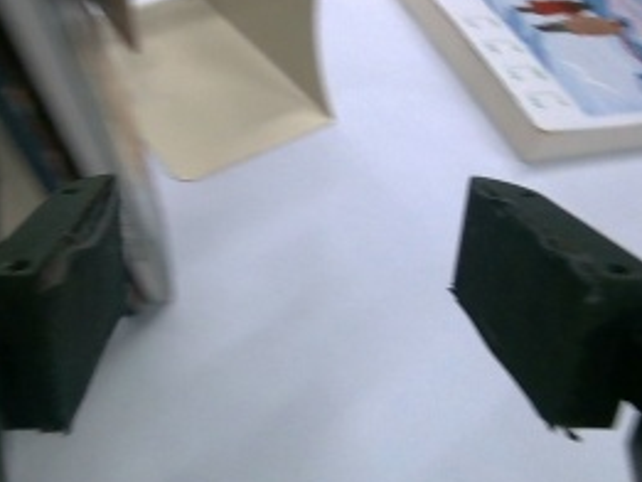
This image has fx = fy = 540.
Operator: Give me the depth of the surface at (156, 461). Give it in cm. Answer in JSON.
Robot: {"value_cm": 15.5}
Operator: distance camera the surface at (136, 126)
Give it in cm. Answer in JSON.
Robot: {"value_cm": 23.5}
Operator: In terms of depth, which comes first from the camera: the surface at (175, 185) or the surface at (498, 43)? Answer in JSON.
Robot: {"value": "surface at (175, 185)"}
